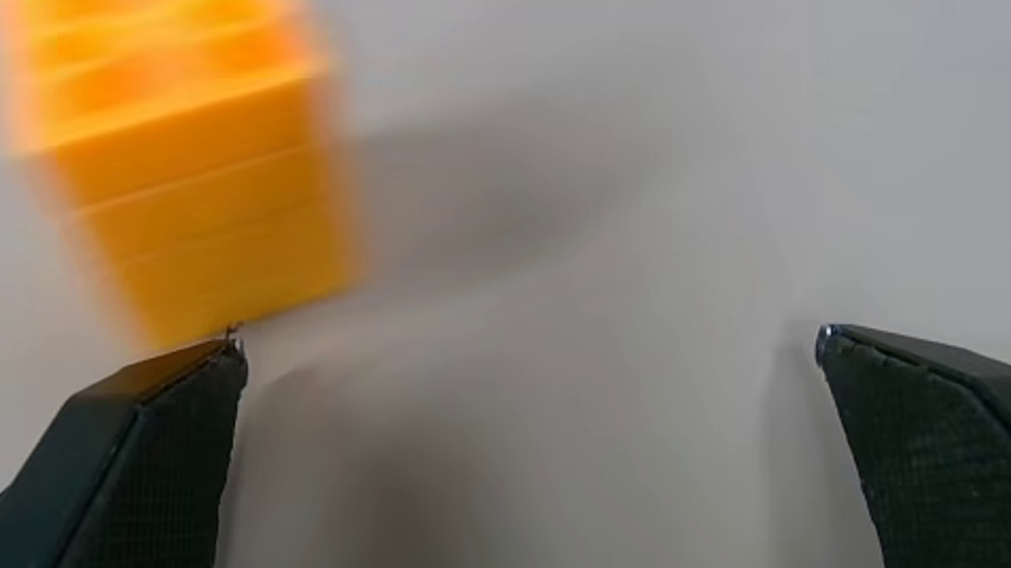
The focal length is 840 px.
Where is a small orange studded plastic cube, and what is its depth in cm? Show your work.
Location: (172, 121)
Edge pixels: (33, 165), (329, 91)
Apparent size = √((329 - 33)² + (165 - 91)²) = 305 px
Physical size ≈ 3.1 cm
Depth = focal length × physical size / apparent size = 840 × 3.1 / 305 = 8.5 cm
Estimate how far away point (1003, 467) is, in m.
0.07
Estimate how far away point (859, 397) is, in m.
0.09
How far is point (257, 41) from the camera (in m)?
0.09
